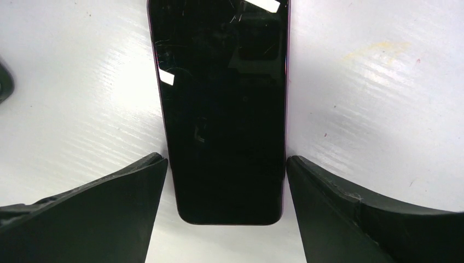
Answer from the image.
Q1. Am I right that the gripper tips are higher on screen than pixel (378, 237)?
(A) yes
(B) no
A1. A

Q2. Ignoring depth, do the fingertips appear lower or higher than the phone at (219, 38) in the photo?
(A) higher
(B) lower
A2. B

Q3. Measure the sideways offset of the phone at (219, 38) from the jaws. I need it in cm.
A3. left: 0.3 cm

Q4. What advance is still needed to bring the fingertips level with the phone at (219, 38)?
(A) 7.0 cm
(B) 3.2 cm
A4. B

